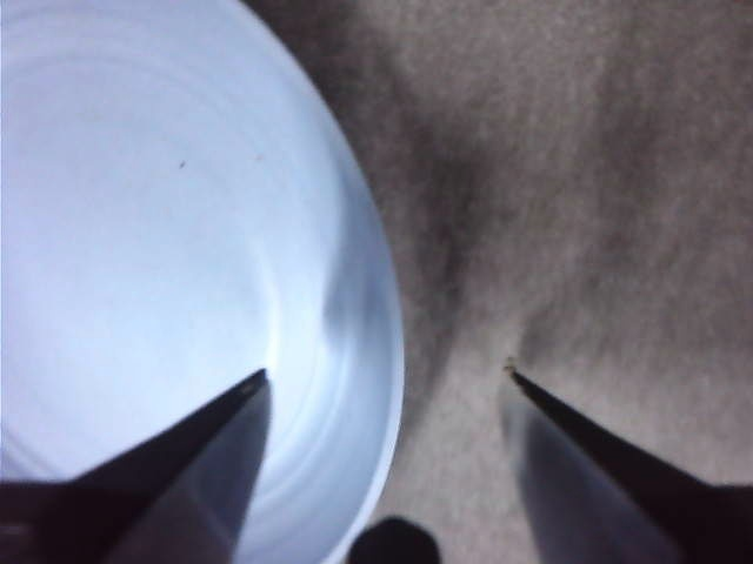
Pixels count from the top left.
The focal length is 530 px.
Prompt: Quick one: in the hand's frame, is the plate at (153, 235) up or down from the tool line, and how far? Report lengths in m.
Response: up: 0.028 m

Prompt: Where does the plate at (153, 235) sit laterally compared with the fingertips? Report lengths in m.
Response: left: 0.068 m

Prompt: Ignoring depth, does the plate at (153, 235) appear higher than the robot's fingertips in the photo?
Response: yes

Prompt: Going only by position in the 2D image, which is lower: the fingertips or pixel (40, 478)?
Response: pixel (40, 478)

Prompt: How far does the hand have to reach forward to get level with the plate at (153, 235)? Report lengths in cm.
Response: approximately 3.6 cm

